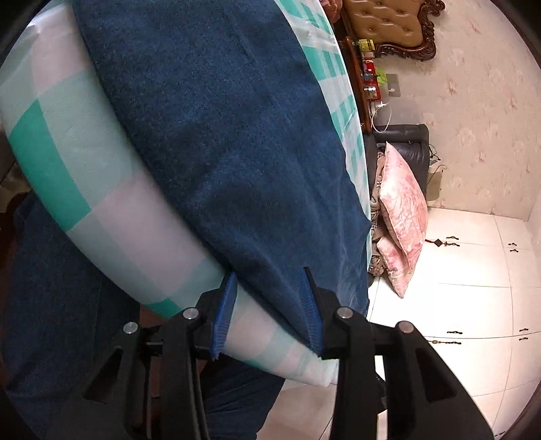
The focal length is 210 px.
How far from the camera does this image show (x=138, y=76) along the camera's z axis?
63 millimetres

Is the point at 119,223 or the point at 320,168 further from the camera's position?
the point at 320,168

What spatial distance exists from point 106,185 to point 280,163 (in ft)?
0.387

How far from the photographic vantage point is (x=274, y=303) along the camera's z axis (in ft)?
0.532

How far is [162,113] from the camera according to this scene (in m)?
0.079

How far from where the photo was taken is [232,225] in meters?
0.121

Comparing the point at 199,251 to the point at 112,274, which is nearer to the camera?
the point at 112,274

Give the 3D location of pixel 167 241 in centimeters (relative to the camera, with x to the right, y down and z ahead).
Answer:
(-5.1, 0.9, 9.5)

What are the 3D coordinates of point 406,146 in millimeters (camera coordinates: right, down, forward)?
(869, -487, 1065)

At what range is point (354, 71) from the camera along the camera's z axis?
0.787 meters

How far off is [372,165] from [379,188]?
0.411ft

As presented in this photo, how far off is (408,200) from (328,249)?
2.841ft

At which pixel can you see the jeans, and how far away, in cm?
(237,152), 11.9 cm

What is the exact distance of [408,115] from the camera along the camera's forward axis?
1120mm

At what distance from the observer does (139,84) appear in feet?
0.213

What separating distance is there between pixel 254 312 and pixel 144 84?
0.167 metres

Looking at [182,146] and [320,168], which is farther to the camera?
[320,168]

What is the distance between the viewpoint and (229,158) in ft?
0.378
